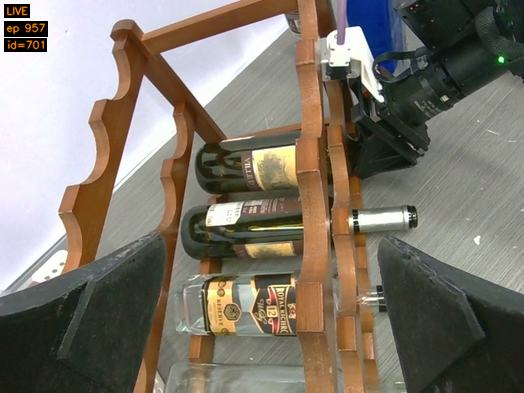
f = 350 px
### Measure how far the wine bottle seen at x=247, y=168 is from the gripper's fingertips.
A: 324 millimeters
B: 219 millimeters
A: 324 millimeters

